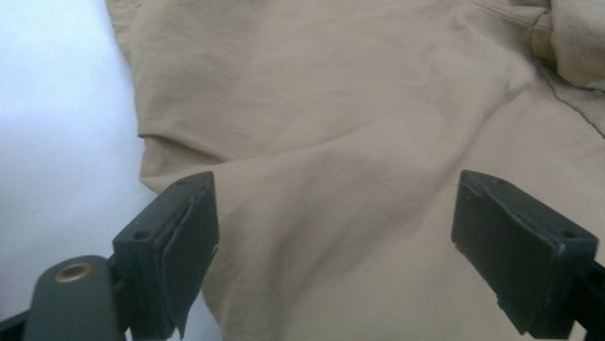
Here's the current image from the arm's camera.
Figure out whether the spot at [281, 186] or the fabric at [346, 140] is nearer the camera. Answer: the spot at [281, 186]
